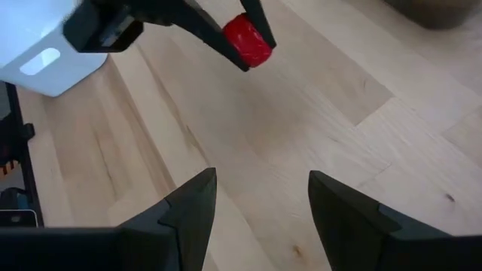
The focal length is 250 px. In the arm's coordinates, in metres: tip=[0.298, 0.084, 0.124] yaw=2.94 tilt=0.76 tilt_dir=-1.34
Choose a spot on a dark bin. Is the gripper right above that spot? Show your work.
Dark bin: pixel (439, 14)
Where the gripper would land: (305, 199)
Offset right in the picture ≈ 0.140 m
Offset up in the picture ≈ 0.173 m
Picture right, in the arm's axes = (cos(yaw), sin(yaw)) = (cos(2.94), sin(2.94)) = (-0.980, 0.200)
Picture up, in the arm's axes = (-sin(yaw), cos(yaw)) = (-0.200, -0.980)
Move = offset right * picture right + offset up * picture up = 0.140 * (-0.980, 0.200) + 0.173 * (-0.200, -0.980) = (-0.172, -0.142) m
Goal = tip + move = (0.298, 0.084) + (-0.172, -0.142) = (0.126, -0.058) m
Distance to move = sqrt((-0.172)^2 + (-0.142)^2) = 0.223 m
Lined up (within 0.02 m)? 0.223 >= 0.02, so no
